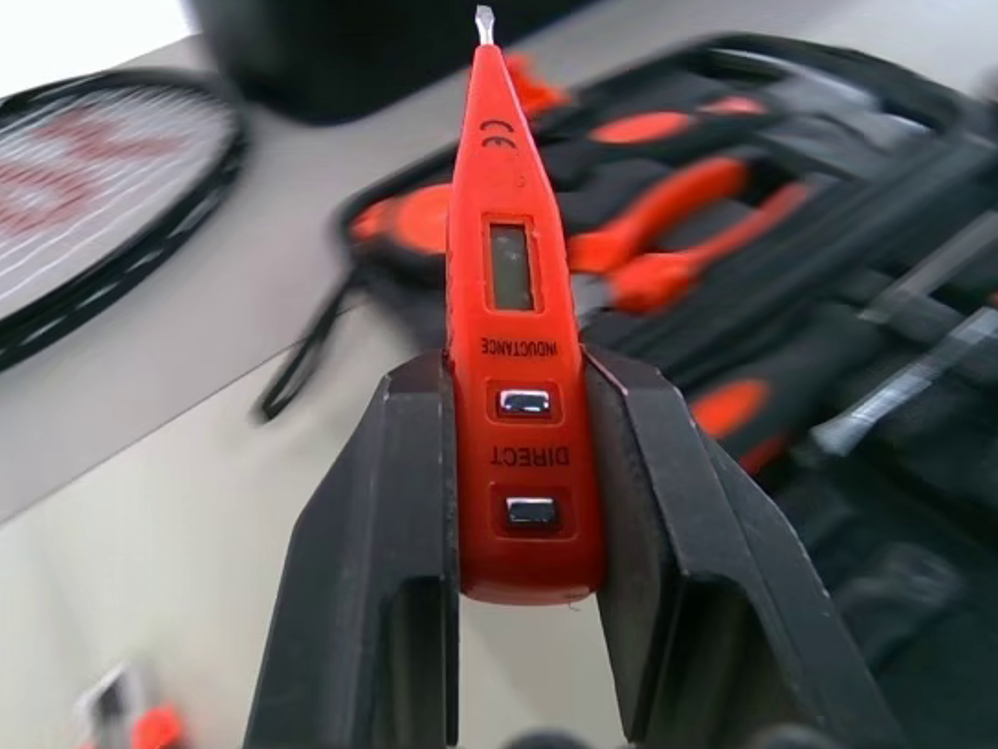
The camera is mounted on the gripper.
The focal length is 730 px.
**How wide does the orange tester at 529,498 measure? A rough figure will do.**
16 mm.

**what is distance of the orange tester at 529,498 to the camera
a) 79 mm b) 41 mm**
a

